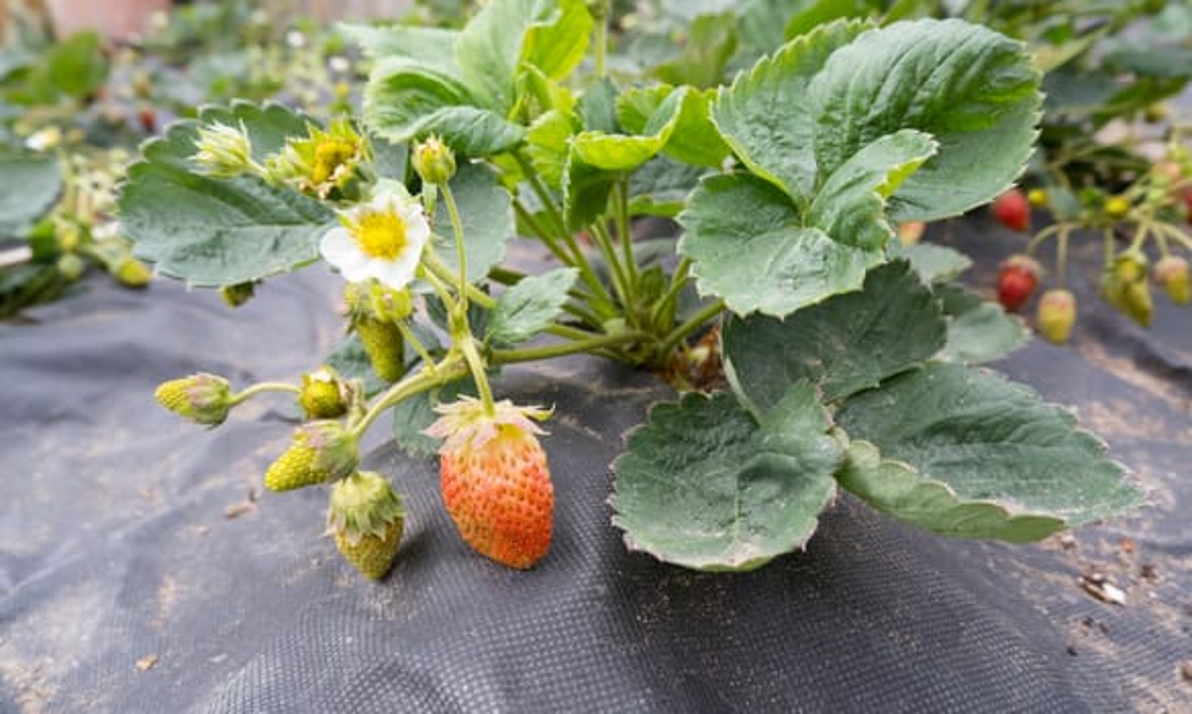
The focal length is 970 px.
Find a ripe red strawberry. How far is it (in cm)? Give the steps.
Pixel: (497, 480)
Edges: (468, 398), (525, 568)
Apparent span = √((525 − 468)² + (568 − 398)²) = 179 px
Real span ≈ 4.3 cm
Distance from the camera = focal length × real span ÷ apparent span = 970 × 4.3 ÷ 179 = 23.3 cm
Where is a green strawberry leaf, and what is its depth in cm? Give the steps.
Pixel: (880, 103)
Edges: (713, 111), (1035, 111)
Apparent span = 1035 − 713 = 322 px
Real span ≈ 8.2 cm
Distance from the camera = focal length × real span ÷ apparent span = 970 × 8.2 ÷ 322 = 24.7 cm
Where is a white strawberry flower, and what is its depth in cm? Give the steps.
Pixel: (378, 239)
Edges: (331, 264), (423, 213)
Apparent span = √((423 − 331)² + (264 − 213)²) = 105 px
Real span ≈ 2.3 cm
Distance from the camera = focal length × real span ÷ apparent span = 970 × 2.3 ÷ 105 = 21.2 cm
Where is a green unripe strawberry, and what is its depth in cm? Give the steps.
Pixel: (366, 523)
Edges: (358, 474), (376, 578)
Apparent span = √((376 − 358)² + (578 − 474)²) = 106 px
Real span ≈ 2.6 cm
Distance from the camera = focal length × real span ÷ apparent span = 970 × 2.6 ÷ 106 = 23.8 cm
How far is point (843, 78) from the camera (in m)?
0.246
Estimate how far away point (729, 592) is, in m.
0.245
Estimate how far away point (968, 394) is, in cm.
25.8
